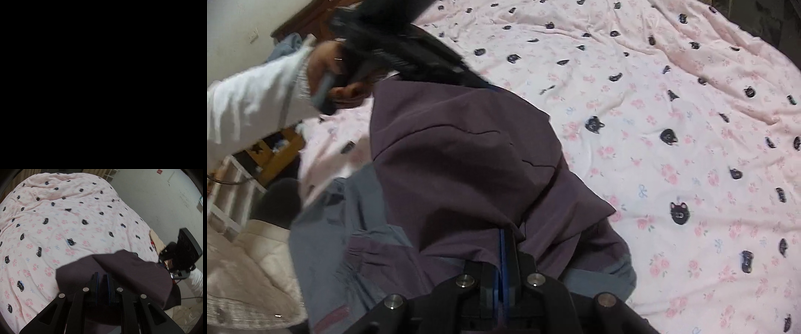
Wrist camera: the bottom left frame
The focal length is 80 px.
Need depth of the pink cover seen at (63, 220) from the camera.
Roughly 276 mm

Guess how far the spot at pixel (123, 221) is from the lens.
Roughly 427 mm

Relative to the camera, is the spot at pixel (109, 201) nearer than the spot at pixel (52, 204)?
No

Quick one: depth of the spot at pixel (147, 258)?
Roughly 346 mm

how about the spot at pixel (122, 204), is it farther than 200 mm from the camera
Yes

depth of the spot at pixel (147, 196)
Roughly 898 mm

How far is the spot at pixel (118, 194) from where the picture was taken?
Roughly 1302 mm

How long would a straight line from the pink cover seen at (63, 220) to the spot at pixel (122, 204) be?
Roughly 526 mm

